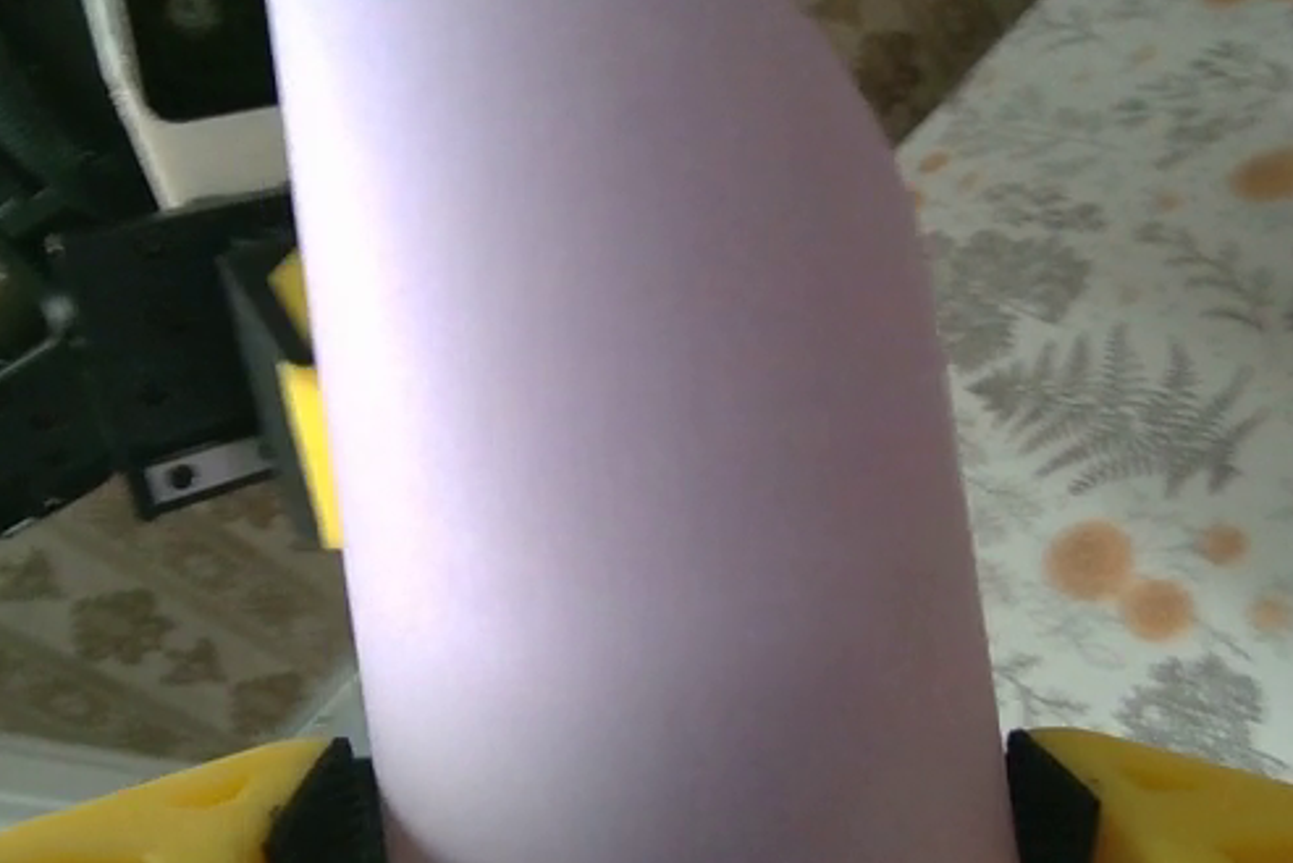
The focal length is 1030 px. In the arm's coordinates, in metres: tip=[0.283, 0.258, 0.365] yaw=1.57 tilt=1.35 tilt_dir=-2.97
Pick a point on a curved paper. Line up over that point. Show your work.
Curved paper: pixel (638, 470)
Going straight down, the gripper lands at: (684, 780)
Error right in the image ≈ 0.018 m, after correcting for the viewing angle (in raw pixels, the point is left of the landing spot)
Error up in the image ≈ 0.005 m
Image right, in the arm's axes = (cos(yaw), sin(yaw)) = (cos(1.57), sin(1.57)) = (0.001, 1.000)
Image up, in the arm's axes = (-sin(yaw), cos(yaw)) = (-1.000, 0.001)
Move = error right · image right + error up · image up = 0.018 · (0.001, 1.000) + 0.005 · (-1.000, 0.001) = (-0.005, 0.018) m
Target = tip + move = (0.283, 0.258) + (-0.005, 0.018) = (0.278, 0.276) m
Length of the move = √((-0.005)² + 0.018²) = 0.019 m
Lined up already (within 0.02 m)? 0.019 < 0.02, so yes
